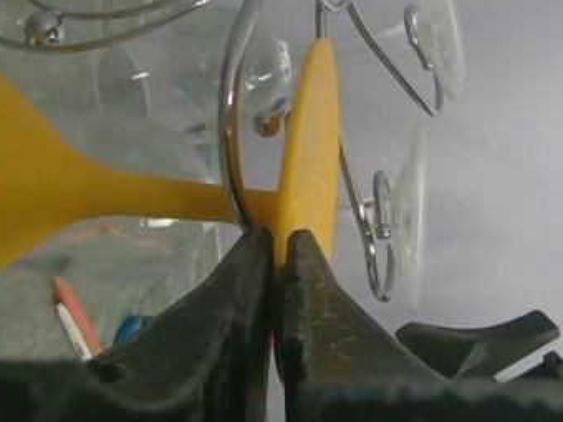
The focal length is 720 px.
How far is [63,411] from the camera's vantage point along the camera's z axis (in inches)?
1.36

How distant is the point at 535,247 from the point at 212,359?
0.718 m

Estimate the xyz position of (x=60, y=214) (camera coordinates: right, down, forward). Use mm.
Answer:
(-49, 0, 161)

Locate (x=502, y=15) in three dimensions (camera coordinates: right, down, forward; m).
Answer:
(0.224, -0.197, 0.700)

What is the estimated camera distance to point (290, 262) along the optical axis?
0.392ft

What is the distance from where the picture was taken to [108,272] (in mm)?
639

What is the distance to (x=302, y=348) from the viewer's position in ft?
0.277

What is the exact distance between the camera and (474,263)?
0.772m

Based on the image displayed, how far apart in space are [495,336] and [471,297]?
0.349 meters

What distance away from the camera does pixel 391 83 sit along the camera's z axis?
0.758m

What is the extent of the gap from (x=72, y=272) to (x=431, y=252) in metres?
0.386

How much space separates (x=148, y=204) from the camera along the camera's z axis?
0.524ft

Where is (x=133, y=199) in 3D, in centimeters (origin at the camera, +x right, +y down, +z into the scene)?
(-3.3, -0.3, 16.0)

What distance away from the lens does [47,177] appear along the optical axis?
158 mm

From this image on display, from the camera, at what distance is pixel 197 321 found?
93 millimetres

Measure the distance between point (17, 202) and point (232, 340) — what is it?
3.41 inches

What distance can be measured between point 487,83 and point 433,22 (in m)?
0.435

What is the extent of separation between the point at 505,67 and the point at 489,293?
0.244m
